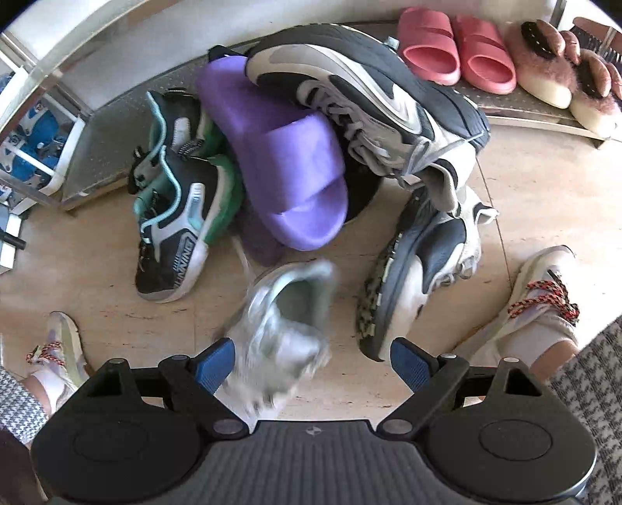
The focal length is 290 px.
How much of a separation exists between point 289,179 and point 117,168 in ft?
1.419

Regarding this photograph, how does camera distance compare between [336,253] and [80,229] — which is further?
[80,229]

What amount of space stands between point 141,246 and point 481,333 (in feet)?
1.444

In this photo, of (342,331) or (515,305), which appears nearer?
(515,305)

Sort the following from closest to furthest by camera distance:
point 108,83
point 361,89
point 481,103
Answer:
point 361,89 → point 481,103 → point 108,83

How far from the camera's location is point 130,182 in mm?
301

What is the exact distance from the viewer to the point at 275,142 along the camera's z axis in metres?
0.239

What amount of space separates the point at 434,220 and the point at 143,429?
0.306 m

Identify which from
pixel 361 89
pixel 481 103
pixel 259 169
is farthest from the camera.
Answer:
pixel 481 103

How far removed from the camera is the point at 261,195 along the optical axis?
0.272 m

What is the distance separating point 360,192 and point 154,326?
1.205 feet

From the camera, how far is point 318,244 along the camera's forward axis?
0.974ft

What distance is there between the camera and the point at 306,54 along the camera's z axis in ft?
0.626

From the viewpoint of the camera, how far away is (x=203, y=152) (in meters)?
0.298

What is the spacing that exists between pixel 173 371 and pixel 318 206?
238 mm

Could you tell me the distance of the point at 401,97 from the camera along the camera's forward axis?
204 millimetres

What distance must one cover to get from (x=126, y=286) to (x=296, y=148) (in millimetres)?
394

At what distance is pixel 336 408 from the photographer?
0.334m

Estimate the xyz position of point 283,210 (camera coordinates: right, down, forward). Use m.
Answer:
(-0.029, -0.055, 0.270)

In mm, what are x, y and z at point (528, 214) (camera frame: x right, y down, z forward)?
(327, -83, 344)

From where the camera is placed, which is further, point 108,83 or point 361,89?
point 108,83

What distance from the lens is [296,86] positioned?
0.759 ft

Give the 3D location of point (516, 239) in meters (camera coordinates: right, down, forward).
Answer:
(0.291, -0.043, 0.341)
